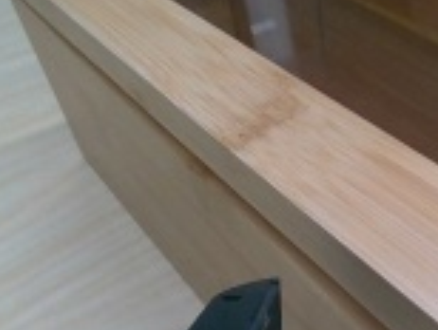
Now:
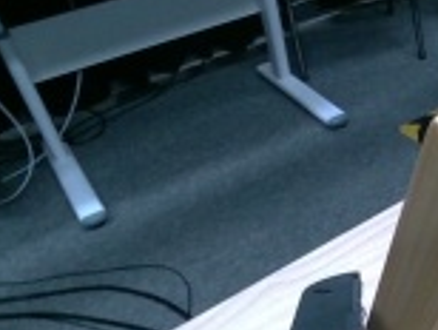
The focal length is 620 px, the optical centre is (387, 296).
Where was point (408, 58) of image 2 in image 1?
out of view
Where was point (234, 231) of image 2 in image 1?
hidden
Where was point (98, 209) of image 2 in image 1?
hidden
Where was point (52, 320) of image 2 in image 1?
out of view
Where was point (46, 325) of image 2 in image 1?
out of view
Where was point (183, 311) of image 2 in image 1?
hidden
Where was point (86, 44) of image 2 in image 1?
out of view
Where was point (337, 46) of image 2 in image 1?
out of view
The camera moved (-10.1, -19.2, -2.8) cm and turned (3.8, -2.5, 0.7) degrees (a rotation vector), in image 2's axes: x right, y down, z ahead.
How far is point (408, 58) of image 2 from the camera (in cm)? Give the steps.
Match in image 1: out of view, so can't triangulate
Depth by eye: about 231.6 cm
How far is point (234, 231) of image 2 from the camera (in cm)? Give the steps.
Match in image 1: hidden, so can't triangulate
Depth by eye: about 161.6 cm
